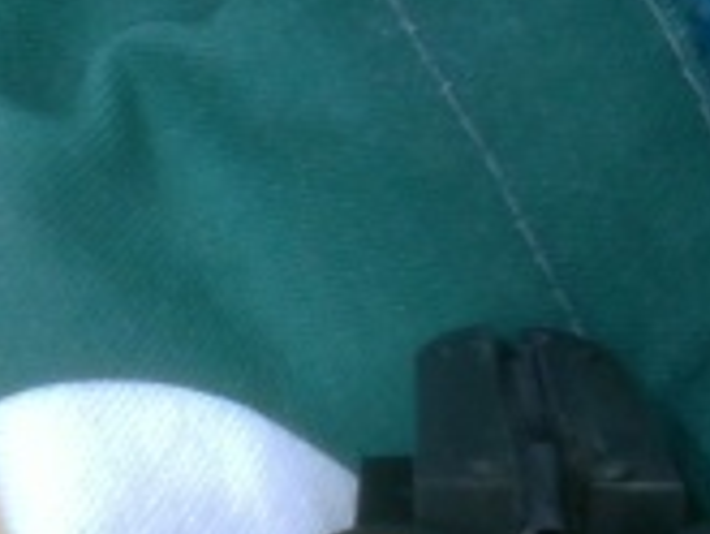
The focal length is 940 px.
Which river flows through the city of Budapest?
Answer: The Danube flows through Budapest.
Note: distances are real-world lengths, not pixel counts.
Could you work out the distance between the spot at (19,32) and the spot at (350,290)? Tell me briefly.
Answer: Just about 70 mm.
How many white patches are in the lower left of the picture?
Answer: There is one white patch in the lower left.
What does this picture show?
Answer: It shows a close view of green fabric with pale stitching, a white patch at the lower left and a black gripper at the lower right.
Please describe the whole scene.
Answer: Green cloth fills most of the view, with soft folds on the left and a pale line of stitching slanting down towards the gripper. A bright white area with a curved edge sits in the lower left corner, and the black gripper reaches in from the bottom right. A bit of blue shows at the top right corner.
